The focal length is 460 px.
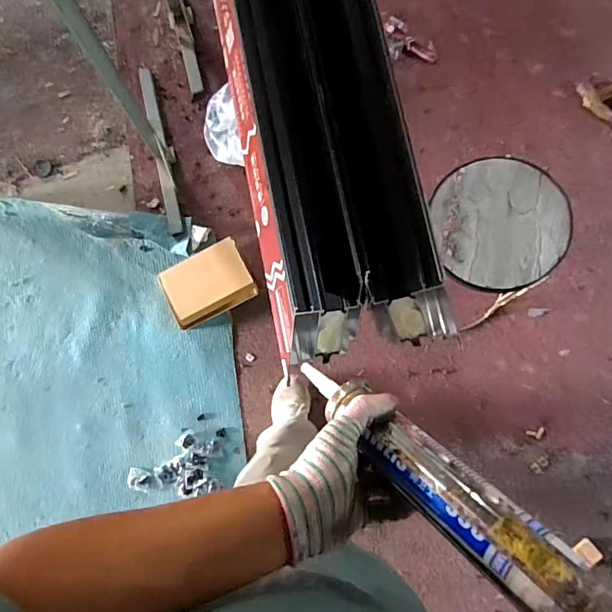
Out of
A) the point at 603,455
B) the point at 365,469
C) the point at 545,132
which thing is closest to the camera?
the point at 365,469

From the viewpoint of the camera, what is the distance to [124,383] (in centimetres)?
144.2

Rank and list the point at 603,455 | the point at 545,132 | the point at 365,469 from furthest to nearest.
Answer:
the point at 545,132 > the point at 603,455 > the point at 365,469

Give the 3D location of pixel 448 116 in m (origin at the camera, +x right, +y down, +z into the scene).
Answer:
(0.445, -0.598, 1.612)

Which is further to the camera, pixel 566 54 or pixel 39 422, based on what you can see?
pixel 566 54

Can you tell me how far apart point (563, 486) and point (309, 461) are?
1297 mm

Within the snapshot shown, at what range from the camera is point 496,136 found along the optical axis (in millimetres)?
1583

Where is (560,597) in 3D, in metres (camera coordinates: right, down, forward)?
(0.147, 0.172, 0.277)

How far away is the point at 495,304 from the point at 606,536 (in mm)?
712

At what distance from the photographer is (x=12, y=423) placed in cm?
144.5

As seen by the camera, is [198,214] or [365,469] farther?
[198,214]

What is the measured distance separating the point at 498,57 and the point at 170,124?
1164 millimetres

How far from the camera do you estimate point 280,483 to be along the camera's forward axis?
0.352 meters

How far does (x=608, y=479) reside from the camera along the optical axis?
1.376 metres

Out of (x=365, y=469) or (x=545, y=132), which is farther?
(x=545, y=132)

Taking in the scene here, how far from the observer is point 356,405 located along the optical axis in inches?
15.11

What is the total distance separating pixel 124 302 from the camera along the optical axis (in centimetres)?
150.4

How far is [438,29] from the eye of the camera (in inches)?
67.67

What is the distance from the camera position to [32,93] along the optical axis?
1642 mm

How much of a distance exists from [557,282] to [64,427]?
5.312ft

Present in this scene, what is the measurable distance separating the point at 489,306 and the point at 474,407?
0.304m

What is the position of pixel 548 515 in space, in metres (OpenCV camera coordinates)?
(0.675, 0.598, 1.349)

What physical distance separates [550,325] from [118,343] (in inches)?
52.95
